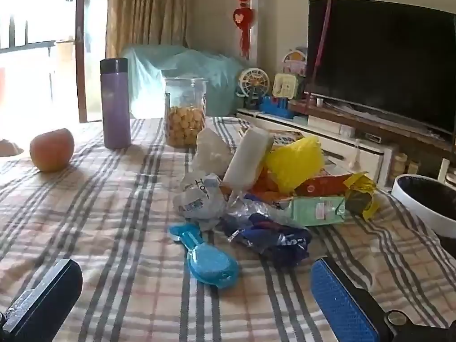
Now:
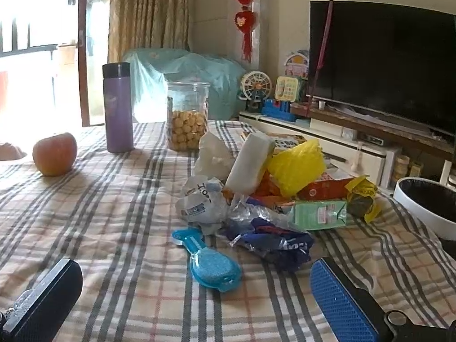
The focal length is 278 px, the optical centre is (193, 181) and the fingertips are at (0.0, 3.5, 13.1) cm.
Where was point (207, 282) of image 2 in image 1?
[205, 278]
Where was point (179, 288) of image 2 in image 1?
[176, 285]
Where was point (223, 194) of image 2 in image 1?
[221, 189]
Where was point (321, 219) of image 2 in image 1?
[319, 215]
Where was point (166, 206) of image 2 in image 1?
[163, 202]
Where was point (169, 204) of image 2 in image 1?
[166, 200]
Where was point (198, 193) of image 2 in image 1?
[196, 188]
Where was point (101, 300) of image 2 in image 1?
[98, 296]
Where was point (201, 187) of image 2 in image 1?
[199, 182]
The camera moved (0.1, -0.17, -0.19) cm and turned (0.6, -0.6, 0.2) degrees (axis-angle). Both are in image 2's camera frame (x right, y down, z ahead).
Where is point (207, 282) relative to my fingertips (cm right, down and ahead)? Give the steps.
Same point in image 1: (205, 278)
Lens distortion: small
Corrected for the turn = (205, 278) rotated by (-0.6, 0.6, -0.2) degrees = (208, 281)
Parallax in x = 208 - 207 = 1 px, too small to triangulate
Depth by eye: about 24.0 cm
Right of the camera: about 1.3 cm
Down from the camera: about 9.1 cm
Offset = (right, down, depth) - fingertips = (1.3, 9.1, 24.0) - (0.0, 3.5, 13.1) = (1.3, 5.6, 10.9) cm
Is that point where the fingertips would close? no
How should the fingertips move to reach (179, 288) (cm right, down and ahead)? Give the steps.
Same point in image 1: (176, 285)
Lens distortion: small
Corrected for the turn = (176, 285) rotated by (-0.6, 0.6, -0.2) degrees = (179, 288)
Parallax in x = 179 - 179 = 0 px, too small to triangulate
Depth by eye: about 24.3 cm
Right of the camera: about -1.3 cm
Down from the camera: about 9.9 cm
Offset = (right, down, depth) - fingertips = (-1.3, 9.9, 24.3) - (0.0, 3.5, 13.1) = (-1.3, 6.4, 11.2) cm
Is that point where the fingertips would close? no
